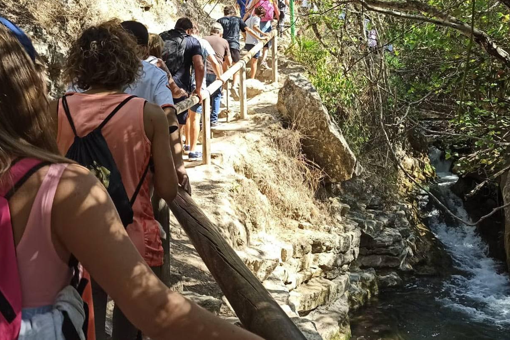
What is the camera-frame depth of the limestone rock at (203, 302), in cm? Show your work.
Edge pixels: (181, 292), (220, 309)
Real span across the view ~ 29.6 cm
Span in pixels = sqrt((220 - 181)**2 + (309 - 292)**2) = 43 px
Focal length ~ 610 px
Distance = focal length * real span / span in pixels = 610 * 29.6 / 43 = 419.9 cm
